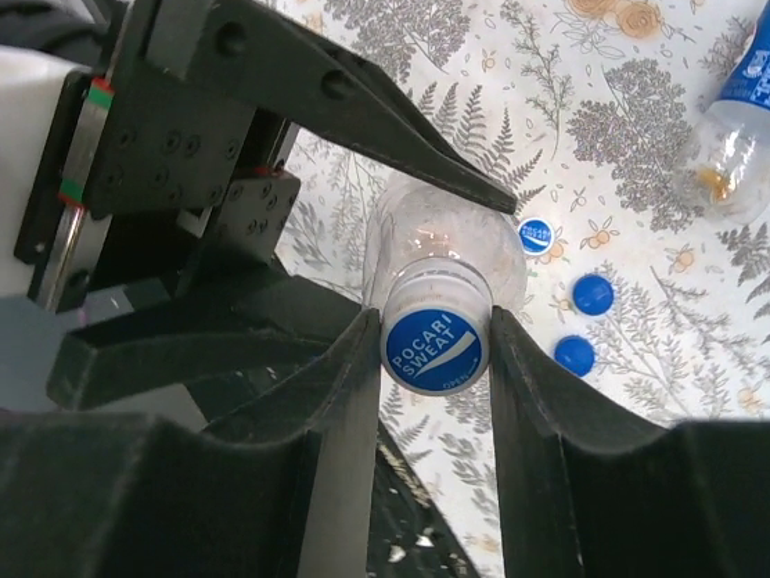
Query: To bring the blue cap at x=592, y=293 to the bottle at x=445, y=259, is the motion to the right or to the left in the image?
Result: left
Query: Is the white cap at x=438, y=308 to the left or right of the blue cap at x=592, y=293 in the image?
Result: left
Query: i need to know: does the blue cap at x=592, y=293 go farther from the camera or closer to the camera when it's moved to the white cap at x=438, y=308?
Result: closer
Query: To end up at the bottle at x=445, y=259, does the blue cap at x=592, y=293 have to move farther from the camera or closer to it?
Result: closer
